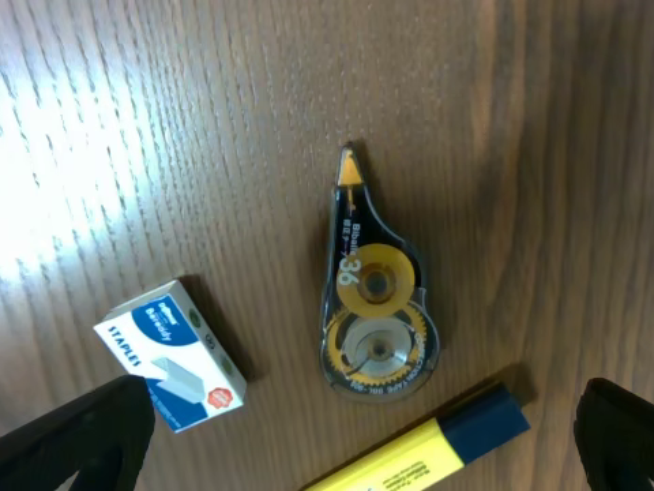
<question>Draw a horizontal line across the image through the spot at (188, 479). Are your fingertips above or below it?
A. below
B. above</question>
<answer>B. above</answer>
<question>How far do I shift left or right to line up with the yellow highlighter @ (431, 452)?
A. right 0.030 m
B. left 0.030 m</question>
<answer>A. right 0.030 m</answer>
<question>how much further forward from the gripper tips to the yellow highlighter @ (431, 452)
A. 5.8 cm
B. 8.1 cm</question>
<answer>A. 5.8 cm</answer>
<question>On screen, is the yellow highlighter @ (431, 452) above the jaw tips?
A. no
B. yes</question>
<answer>A. no</answer>
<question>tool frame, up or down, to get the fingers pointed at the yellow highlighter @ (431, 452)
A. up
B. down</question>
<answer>B. down</answer>
